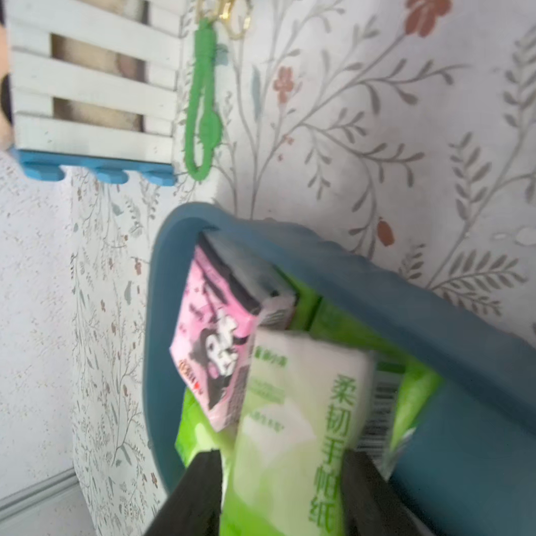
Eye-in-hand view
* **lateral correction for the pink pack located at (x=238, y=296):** left
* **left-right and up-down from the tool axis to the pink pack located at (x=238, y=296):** left 1.7 centimetres; up 2.2 centimetres
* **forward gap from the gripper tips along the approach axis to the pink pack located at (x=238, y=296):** 5.5 centimetres
